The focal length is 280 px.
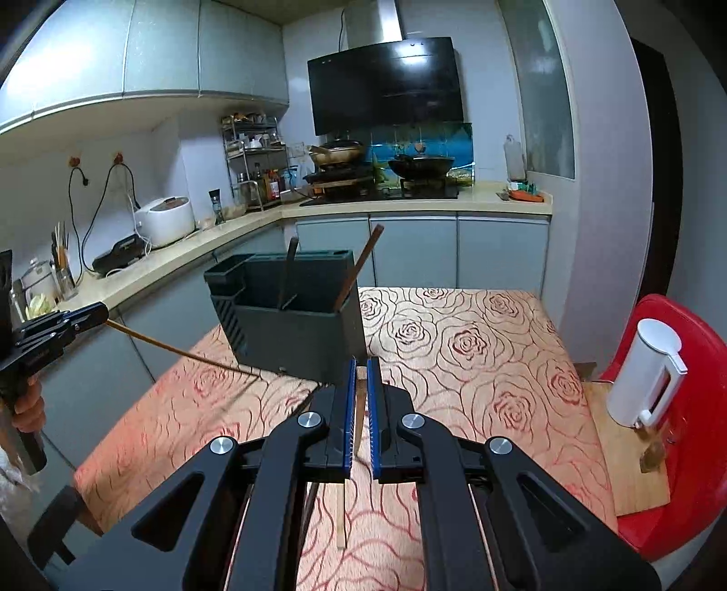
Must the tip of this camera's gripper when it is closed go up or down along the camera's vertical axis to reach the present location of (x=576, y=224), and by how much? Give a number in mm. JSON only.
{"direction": "up", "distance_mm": 259}

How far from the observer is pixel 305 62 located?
1311 millimetres

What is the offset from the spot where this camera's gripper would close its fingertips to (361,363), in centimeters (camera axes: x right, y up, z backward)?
(0.0, -5.6, -26.1)

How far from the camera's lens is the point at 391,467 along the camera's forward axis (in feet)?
0.191

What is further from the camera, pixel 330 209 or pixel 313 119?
pixel 313 119

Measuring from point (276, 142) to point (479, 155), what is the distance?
120.7 centimetres

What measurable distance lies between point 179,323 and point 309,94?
1.549 meters

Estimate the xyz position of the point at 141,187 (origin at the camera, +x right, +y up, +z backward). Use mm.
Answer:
(-1162, 585, -1050)

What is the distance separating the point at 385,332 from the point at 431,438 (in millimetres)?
402

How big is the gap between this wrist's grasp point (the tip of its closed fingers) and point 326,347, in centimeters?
21.1

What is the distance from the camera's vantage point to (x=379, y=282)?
1.273m

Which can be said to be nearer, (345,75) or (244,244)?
(244,244)

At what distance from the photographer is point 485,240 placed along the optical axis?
101.4 cm

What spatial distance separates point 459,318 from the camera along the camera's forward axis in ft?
1.540

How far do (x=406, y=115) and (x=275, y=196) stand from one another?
87.3 cm

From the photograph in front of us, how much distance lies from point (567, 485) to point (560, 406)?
11.4 cm

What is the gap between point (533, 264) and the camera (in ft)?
3.213

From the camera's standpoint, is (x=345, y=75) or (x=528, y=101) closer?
(x=528, y=101)

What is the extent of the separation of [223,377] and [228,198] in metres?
1.311

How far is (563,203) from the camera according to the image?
2.408ft

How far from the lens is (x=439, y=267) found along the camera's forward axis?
1138 millimetres

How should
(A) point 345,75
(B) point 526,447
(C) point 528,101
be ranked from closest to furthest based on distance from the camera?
(B) point 526,447
(C) point 528,101
(A) point 345,75

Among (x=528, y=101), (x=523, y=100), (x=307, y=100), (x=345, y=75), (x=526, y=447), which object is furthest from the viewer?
(x=307, y=100)

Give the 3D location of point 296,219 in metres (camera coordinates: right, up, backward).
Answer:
(-0.301, 0.370, -1.256)

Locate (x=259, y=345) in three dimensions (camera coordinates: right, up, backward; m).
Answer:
(-0.145, -0.067, -0.379)

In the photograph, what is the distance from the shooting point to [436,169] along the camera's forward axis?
114.4cm

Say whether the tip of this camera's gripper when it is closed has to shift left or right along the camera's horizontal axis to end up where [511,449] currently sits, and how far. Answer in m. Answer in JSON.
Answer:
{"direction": "right", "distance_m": 0.036}
